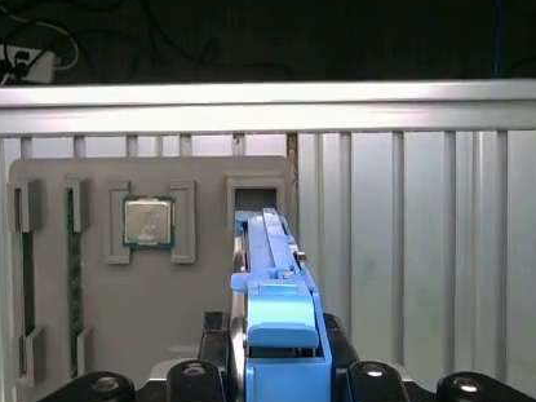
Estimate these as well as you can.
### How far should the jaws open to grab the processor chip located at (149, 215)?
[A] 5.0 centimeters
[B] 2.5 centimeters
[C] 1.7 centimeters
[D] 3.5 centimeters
D

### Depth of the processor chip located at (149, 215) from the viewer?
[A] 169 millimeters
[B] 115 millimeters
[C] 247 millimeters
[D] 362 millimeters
D

